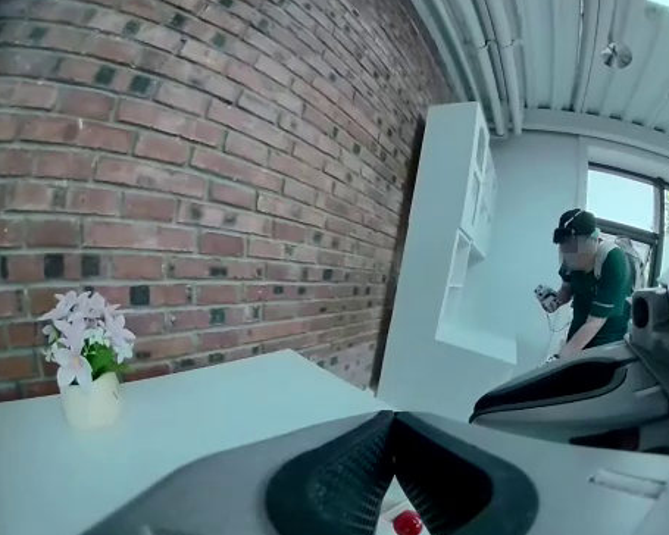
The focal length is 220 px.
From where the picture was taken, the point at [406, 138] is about 99 centimetres away.
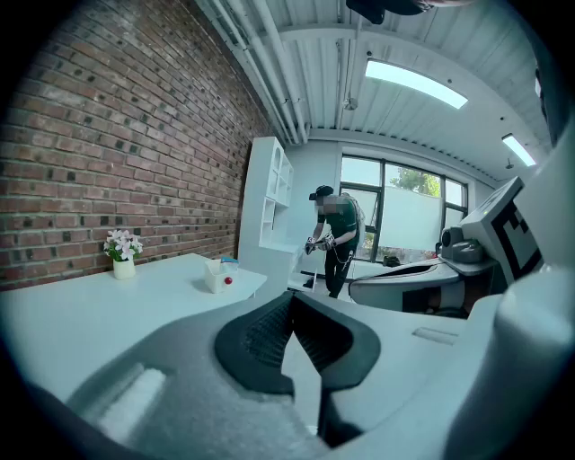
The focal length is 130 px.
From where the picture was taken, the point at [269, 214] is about 153 centimetres away.
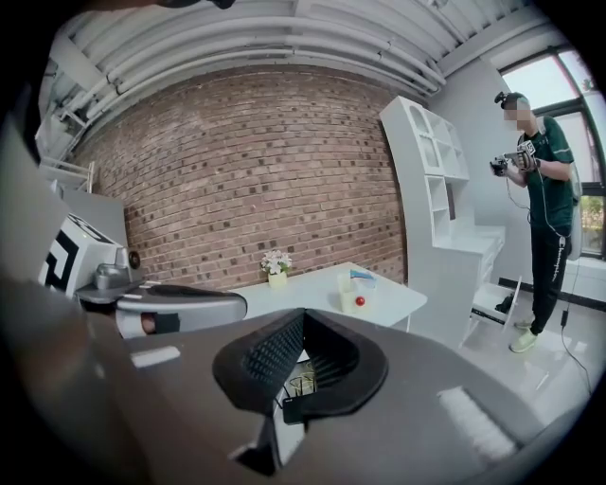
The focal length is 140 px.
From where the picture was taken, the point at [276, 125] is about 80 centimetres away.
